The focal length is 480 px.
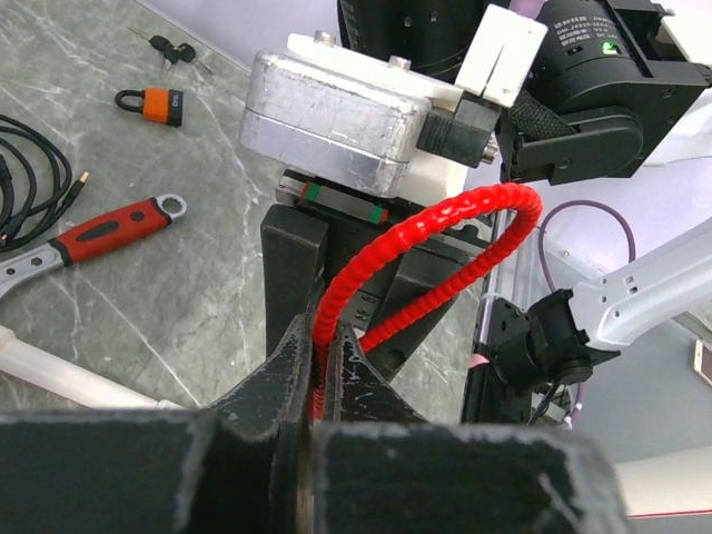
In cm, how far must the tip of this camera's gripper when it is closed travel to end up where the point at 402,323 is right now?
2.8

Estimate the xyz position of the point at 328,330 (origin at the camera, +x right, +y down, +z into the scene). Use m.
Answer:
(-0.007, 0.016, 0.120)

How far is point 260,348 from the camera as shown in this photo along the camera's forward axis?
0.472 m

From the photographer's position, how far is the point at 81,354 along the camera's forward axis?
1.303 ft

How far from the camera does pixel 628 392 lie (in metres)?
0.694

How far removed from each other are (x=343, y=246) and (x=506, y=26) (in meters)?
0.089

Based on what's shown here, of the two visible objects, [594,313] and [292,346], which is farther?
[594,313]

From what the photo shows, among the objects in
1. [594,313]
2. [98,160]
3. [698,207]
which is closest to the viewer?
[594,313]

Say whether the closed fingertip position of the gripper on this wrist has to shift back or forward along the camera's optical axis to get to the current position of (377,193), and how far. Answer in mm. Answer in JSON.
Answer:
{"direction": "back", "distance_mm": 37}

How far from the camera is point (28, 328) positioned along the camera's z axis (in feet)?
1.275

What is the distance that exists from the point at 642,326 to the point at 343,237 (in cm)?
38.9

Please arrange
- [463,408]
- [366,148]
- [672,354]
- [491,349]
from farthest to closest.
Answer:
[672,354]
[491,349]
[463,408]
[366,148]

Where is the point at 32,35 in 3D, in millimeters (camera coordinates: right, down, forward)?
(-370, -266, 540)

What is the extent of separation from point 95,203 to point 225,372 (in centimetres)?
21.3

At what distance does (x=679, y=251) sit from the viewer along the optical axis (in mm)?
402

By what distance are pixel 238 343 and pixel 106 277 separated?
0.136 metres

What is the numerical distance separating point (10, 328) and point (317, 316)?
382mm

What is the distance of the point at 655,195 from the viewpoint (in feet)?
2.289

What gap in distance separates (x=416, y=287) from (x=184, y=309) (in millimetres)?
356

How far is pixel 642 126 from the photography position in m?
0.214

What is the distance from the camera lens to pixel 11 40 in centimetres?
52.3

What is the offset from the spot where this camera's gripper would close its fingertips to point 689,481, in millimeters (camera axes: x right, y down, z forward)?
(150, 72, 54)

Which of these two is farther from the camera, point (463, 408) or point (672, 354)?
point (672, 354)

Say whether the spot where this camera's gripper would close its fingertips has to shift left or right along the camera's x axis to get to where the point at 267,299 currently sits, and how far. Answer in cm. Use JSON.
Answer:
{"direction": "left", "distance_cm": 2.5}

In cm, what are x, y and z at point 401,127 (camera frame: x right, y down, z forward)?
(1.0, -3.1, 10.6)

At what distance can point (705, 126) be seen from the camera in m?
0.229

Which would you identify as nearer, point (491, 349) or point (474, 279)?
point (474, 279)
